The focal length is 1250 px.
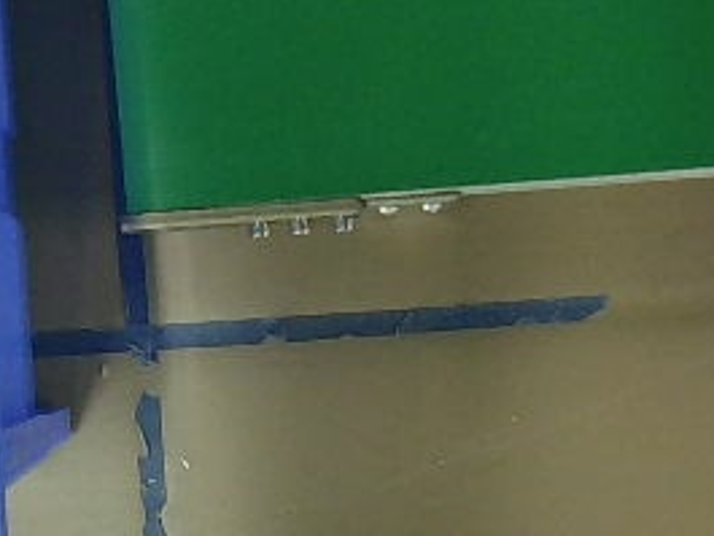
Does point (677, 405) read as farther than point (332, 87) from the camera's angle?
Yes

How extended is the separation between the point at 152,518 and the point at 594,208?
21.3cm

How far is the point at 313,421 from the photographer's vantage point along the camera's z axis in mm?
489

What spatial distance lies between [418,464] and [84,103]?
192 millimetres

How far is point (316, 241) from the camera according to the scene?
19.36 inches

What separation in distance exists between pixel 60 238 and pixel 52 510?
107 mm

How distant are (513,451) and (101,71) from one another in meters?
0.219

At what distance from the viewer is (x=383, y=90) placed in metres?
0.427

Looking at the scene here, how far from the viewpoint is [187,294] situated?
0.487 meters

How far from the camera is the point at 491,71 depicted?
1.413 ft

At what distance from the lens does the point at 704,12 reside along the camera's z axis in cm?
43.9

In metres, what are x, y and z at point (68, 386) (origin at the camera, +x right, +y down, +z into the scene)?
(-0.113, 0.046, 0.481)

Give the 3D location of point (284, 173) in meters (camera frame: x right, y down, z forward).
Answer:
(-0.025, -0.031, 0.422)

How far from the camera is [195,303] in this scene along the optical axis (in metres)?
0.487

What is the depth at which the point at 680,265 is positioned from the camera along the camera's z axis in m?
0.504

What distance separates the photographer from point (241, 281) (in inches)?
19.25

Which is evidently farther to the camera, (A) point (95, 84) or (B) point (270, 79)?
(A) point (95, 84)

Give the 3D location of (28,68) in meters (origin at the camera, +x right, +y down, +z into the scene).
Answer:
(-0.126, -0.076, 0.485)

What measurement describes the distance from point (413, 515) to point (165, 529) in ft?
0.323

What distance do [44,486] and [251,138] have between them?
16.5 centimetres
